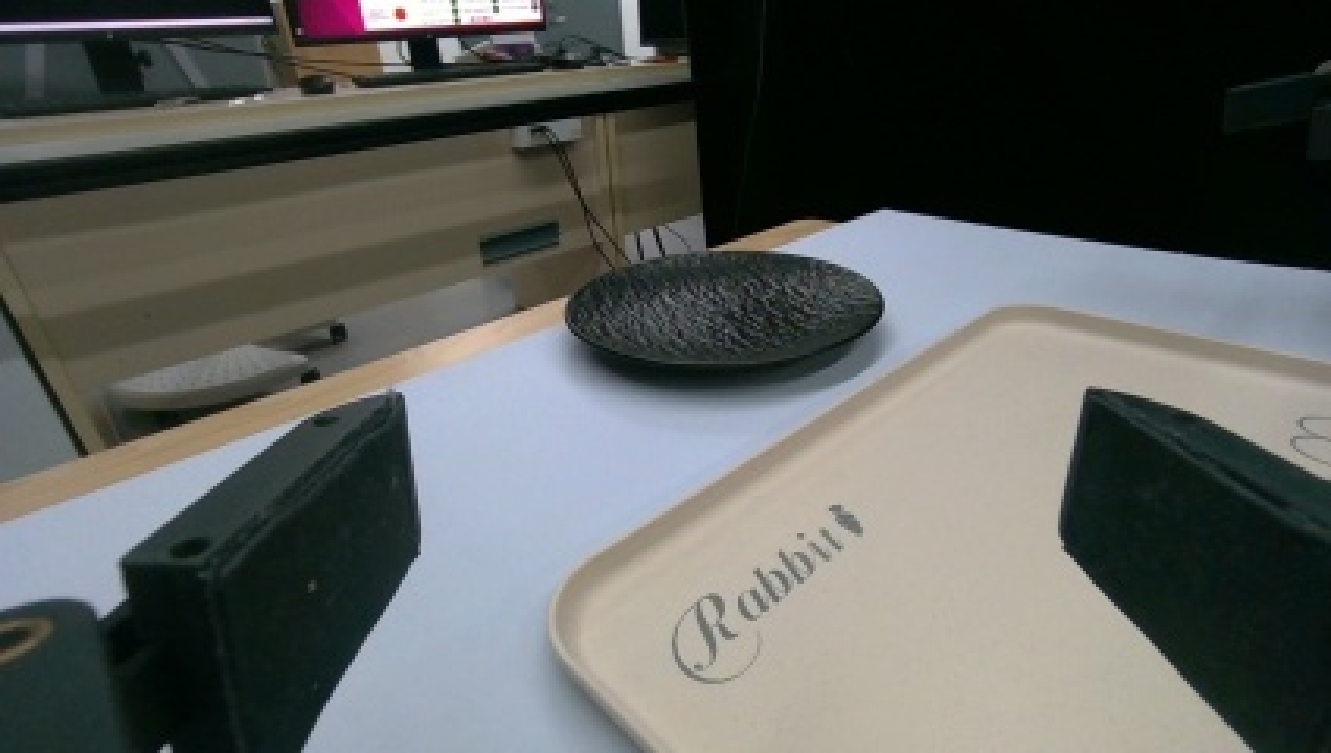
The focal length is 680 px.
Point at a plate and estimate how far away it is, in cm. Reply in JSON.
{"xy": [723, 309], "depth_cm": 46.6}
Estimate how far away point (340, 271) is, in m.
1.330
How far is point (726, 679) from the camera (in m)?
0.208
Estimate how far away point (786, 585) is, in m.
0.242
